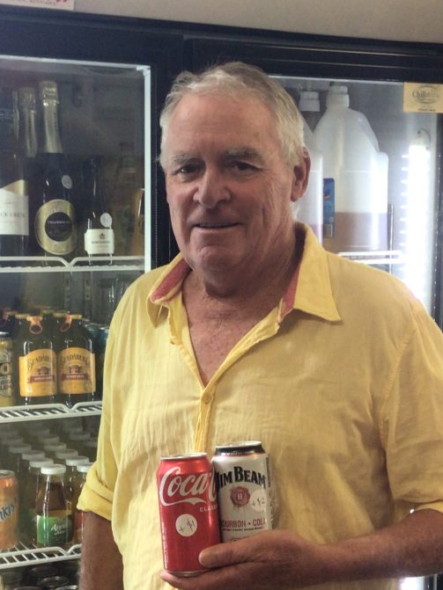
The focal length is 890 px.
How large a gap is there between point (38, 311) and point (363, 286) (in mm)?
999

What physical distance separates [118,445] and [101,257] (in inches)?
25.1

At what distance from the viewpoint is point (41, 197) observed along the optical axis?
2074 millimetres

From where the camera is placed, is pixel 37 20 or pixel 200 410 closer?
pixel 200 410

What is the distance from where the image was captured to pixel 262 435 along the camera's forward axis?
1.29 m

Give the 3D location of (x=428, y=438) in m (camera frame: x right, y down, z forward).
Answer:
(0.30, 0.21, 1.28)

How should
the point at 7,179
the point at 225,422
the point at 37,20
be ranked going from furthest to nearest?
the point at 7,179 → the point at 37,20 → the point at 225,422

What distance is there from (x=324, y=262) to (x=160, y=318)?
0.29 m

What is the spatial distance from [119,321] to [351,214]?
0.90 meters

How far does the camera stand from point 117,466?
1513mm

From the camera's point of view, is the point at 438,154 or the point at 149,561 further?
the point at 438,154

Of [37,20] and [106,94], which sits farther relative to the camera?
[106,94]

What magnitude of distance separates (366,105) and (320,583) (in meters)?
1.49

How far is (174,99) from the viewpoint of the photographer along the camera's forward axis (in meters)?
1.45

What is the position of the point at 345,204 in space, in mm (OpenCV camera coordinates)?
(310, -227, 2259)

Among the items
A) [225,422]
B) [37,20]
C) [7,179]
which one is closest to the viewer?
[225,422]

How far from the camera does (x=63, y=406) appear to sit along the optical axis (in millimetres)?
2000

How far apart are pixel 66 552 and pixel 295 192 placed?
1.04 m

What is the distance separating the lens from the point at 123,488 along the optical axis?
4.69 ft

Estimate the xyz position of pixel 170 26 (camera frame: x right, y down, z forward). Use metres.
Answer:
(-0.11, -0.55, 1.83)

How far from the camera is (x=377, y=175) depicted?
2.29 metres

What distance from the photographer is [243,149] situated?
135 centimetres

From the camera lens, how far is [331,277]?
138 centimetres
